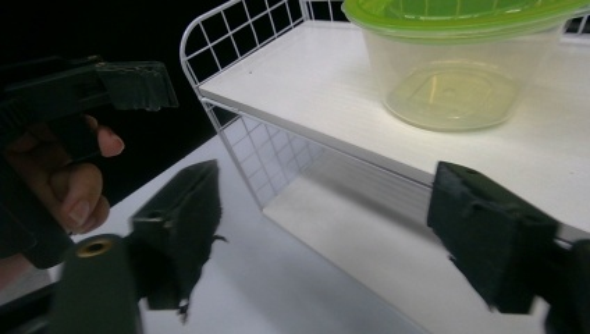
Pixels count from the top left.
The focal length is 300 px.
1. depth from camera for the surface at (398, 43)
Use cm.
14.4 cm
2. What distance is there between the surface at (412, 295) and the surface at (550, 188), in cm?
19.4 cm
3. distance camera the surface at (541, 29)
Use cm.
11.9 cm
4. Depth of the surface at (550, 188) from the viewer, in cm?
12.3 cm
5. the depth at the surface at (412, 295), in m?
0.281 m
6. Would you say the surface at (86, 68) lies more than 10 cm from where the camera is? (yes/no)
Yes
